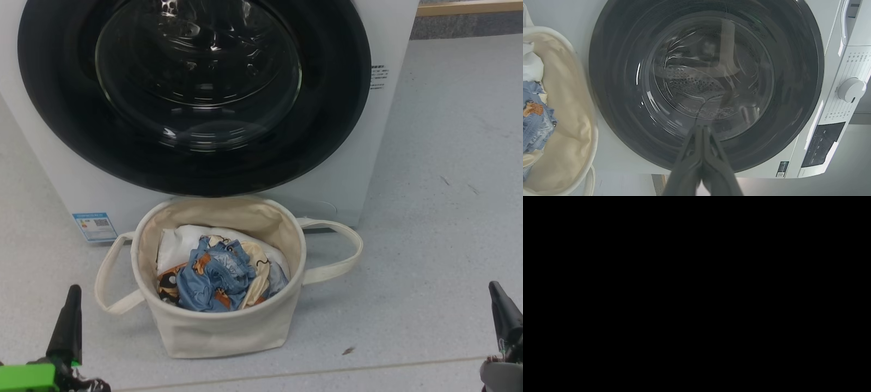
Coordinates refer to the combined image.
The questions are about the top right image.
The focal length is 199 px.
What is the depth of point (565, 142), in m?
0.466
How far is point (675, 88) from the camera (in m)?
0.511
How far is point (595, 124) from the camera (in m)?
0.483
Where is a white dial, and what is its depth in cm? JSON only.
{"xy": [850, 89], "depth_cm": 43.2}
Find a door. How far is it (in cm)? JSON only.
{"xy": [707, 70], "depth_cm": 48.5}
